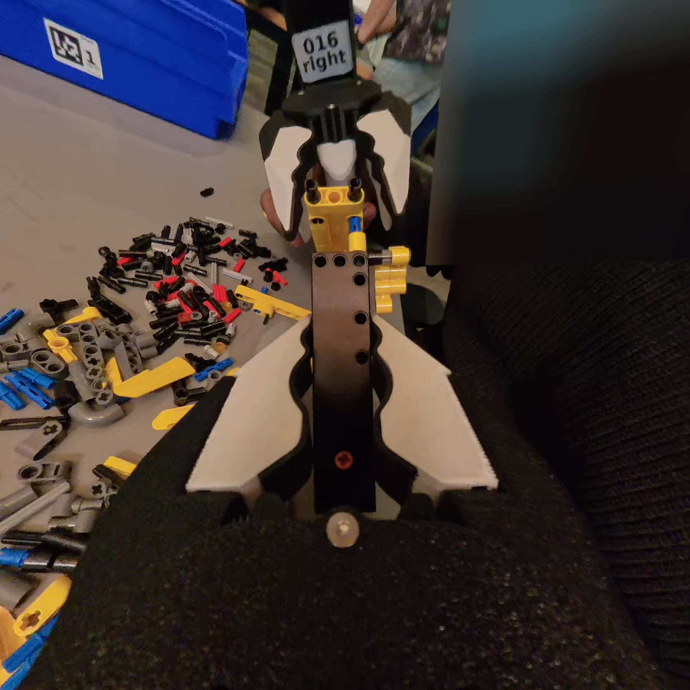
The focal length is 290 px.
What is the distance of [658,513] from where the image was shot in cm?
13.4

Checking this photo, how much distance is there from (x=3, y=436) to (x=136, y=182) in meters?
0.23

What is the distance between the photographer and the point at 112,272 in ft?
0.63

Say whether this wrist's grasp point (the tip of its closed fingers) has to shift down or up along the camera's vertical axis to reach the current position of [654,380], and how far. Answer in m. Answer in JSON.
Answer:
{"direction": "down", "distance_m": 0.031}

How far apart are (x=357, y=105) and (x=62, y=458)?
0.859 feet

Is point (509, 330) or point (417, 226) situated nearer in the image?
point (509, 330)

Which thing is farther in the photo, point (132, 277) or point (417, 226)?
point (417, 226)

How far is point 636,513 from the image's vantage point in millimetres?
140

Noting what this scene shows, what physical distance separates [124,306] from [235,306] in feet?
0.22

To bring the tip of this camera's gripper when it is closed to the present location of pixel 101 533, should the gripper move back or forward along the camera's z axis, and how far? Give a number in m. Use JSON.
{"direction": "back", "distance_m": 0.098}

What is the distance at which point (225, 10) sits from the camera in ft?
1.32

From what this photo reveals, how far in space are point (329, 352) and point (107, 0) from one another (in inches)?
15.86

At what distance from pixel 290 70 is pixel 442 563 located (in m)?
1.81

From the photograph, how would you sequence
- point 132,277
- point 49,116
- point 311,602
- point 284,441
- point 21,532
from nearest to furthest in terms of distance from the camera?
point 311,602 → point 284,441 → point 21,532 → point 132,277 → point 49,116

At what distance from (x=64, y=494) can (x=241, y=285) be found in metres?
0.15

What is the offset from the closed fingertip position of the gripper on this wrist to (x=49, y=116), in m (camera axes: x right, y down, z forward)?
(-0.268, -0.193, 0.110)

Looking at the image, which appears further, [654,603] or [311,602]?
[654,603]

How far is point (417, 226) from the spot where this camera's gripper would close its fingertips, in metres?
0.25

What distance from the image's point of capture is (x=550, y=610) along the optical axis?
4.3cm

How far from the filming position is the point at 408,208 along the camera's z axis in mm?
338

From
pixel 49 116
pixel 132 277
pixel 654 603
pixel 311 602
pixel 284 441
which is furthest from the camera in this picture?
pixel 49 116

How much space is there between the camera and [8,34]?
0.900 feet

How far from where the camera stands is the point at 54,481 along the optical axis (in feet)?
0.40

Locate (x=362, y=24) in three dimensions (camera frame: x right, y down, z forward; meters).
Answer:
(0.069, -1.246, 1.127)

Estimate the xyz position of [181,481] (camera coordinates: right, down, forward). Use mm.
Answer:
(-36, 30, 64)

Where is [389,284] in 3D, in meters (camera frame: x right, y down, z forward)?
(0.022, -0.031, 0.145)

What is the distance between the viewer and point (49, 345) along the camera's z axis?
0.15m
